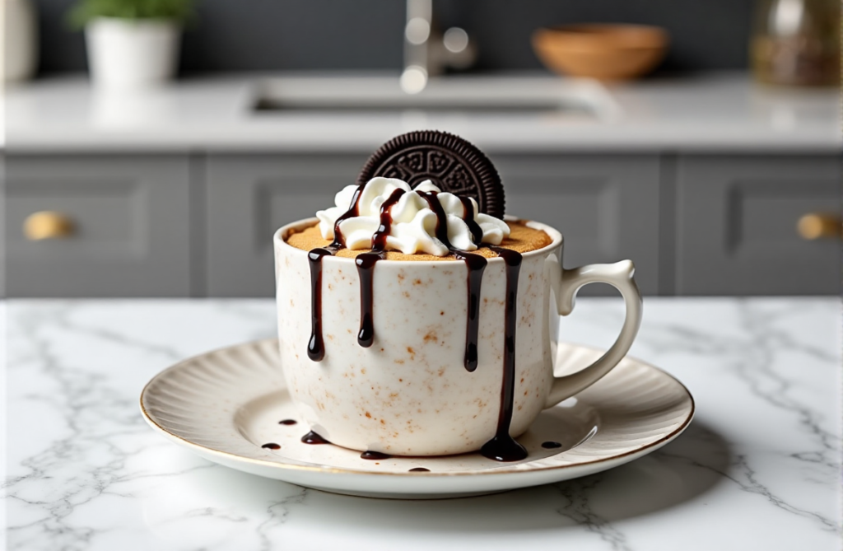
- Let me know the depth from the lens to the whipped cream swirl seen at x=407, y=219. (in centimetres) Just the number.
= 52.4
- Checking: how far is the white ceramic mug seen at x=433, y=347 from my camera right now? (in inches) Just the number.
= 19.9
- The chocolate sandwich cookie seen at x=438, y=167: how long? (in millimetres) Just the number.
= 44
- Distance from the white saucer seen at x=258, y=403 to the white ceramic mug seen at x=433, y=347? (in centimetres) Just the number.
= 9.7
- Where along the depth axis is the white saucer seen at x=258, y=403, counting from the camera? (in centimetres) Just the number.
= 57.9
